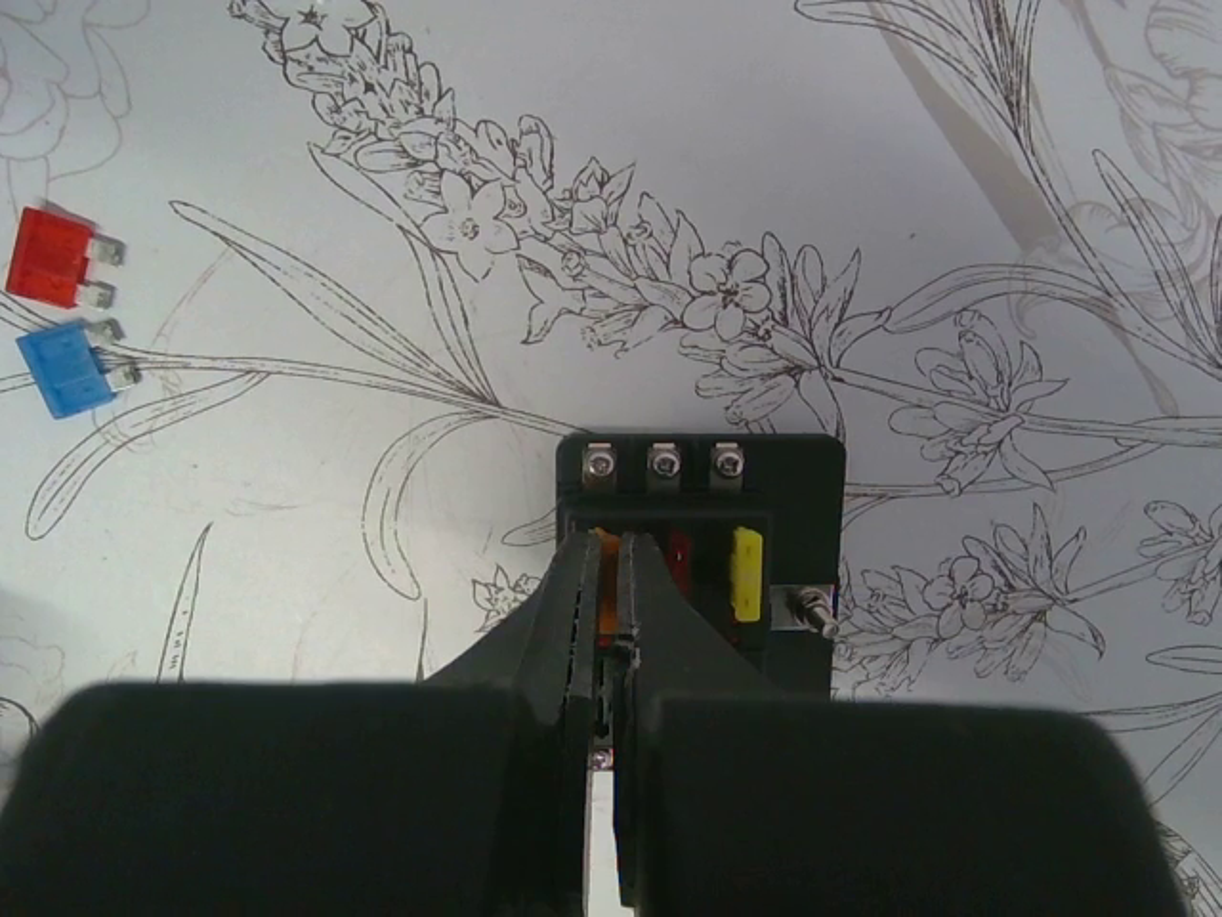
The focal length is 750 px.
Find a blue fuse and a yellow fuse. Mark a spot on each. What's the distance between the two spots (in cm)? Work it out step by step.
Blue fuse: pixel (73, 383), depth ≈ 16.4 cm
Yellow fuse: pixel (749, 543), depth ≈ 16.0 cm
Difference across the image ≈ 15.3 cm
Depth difference = 16.4 − 16.0 = 0.4 cm
Straight-line distance = √(difference across the image² + depth difference²) = √(15.3² + 0.4²) = 15.3 cm
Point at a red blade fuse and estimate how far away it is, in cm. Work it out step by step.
Pixel: (52, 253)
Edges: (55, 304), (76, 220)
Size in pixels = √((76 − 55)² + (304 − 220)²) = 87 px
Physical size ≈ 1.9 cm
Depth = focal length × physical size / size in pixels = 750 × 1.9 / 87 = 16.4 cm
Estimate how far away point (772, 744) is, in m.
0.03
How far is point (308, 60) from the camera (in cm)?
16.2
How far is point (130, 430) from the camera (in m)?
0.17
